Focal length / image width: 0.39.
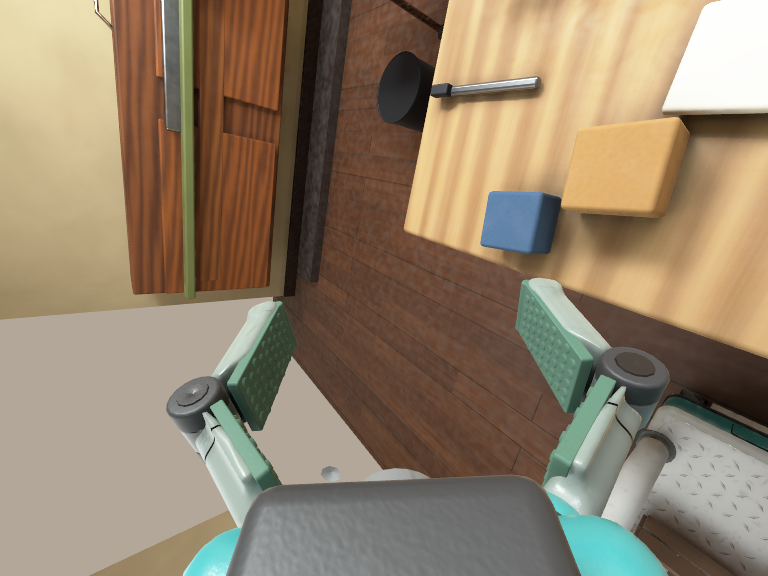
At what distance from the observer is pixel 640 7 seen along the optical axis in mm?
318

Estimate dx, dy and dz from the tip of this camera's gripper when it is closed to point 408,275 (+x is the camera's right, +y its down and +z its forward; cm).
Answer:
(12.7, -7.9, 161.0)

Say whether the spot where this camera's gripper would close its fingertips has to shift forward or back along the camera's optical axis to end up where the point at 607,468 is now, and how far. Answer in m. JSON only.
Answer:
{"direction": "back", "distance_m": 0.065}

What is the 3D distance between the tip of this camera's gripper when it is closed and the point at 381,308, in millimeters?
1817

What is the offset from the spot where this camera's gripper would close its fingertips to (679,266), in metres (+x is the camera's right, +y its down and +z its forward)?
(0.278, -0.032, 0.172)

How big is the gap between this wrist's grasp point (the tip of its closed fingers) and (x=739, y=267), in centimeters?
33.6

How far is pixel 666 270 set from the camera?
316mm

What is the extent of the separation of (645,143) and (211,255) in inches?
83.74

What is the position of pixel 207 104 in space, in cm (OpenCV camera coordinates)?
(-93.6, -97.3, 169.0)

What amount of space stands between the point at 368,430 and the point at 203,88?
2.217m

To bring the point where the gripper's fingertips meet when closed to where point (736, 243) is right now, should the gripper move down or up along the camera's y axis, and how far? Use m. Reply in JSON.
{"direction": "up", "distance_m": 0.050}

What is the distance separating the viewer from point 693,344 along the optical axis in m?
0.884

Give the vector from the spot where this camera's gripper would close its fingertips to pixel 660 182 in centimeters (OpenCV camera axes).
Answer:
(23.1, -10.2, 13.9)

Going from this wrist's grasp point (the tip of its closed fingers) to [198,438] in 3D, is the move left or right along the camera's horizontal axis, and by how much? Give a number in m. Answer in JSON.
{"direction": "left", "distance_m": 0.060}

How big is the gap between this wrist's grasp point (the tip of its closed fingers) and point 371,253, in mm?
1869

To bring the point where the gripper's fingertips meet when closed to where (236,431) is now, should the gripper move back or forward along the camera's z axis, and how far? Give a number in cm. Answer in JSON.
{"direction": "back", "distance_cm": 5.4}

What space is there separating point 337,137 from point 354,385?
1729 millimetres

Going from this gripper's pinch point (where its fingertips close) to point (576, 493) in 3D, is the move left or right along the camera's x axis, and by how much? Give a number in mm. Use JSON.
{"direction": "right", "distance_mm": 33}

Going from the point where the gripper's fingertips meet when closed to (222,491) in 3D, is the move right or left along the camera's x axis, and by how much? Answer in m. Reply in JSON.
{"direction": "left", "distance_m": 0.047}

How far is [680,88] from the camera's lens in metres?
0.283
